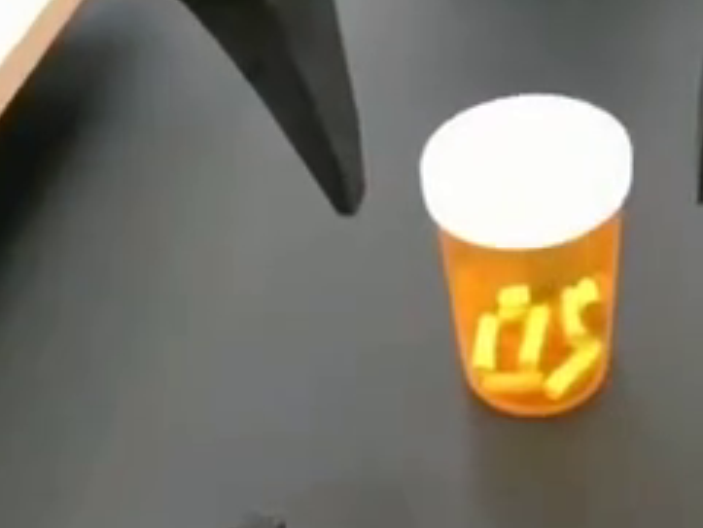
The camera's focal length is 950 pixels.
How wide do my fingers need to spread to hold the white cap seen at (526, 170)?
4.5cm
Report the depth value at the white cap seen at (526, 170).
20.2cm
